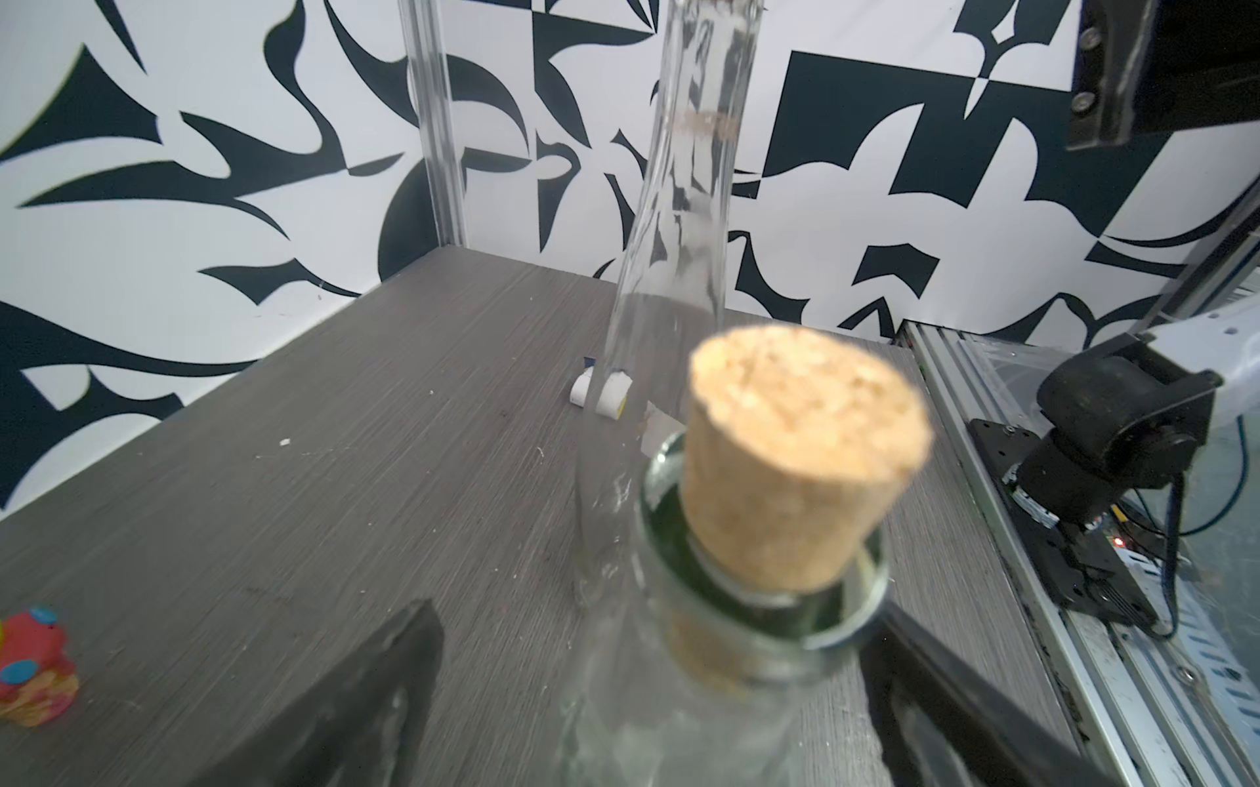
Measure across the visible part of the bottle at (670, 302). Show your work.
Physical size: about 4.3 cm
Edges: (617, 292), (722, 313)
Size in pixels = sqrt((722 - 617)^2 + (313 - 292)^2) = 107 px
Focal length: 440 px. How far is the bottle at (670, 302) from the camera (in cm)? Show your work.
Depth = focal length * physical size / size in pixels = 440 * 4.3 / 107 = 17.7 cm
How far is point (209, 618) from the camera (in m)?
0.27
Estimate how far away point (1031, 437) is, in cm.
46.9
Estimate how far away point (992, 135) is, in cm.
51.3
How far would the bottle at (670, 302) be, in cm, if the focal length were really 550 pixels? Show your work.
Depth = focal length * physical size / size in pixels = 550 * 4.3 / 107 = 22.1 cm
